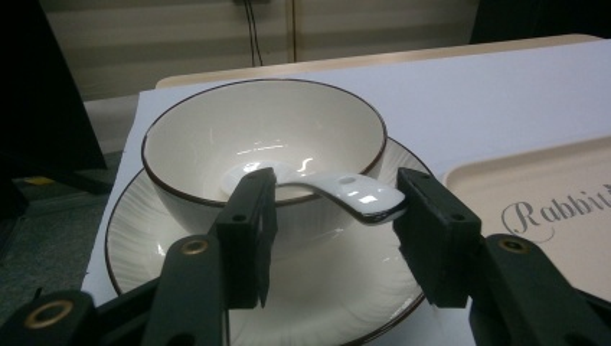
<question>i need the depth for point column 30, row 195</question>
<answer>Close to 1179 millimetres.</answer>
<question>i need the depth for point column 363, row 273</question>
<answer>Close to 164 millimetres.</answer>
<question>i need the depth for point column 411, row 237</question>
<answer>Close to 86 millimetres.</answer>
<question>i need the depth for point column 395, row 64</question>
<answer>Close to 418 millimetres.</answer>
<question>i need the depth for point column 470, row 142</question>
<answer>Close to 273 millimetres.</answer>
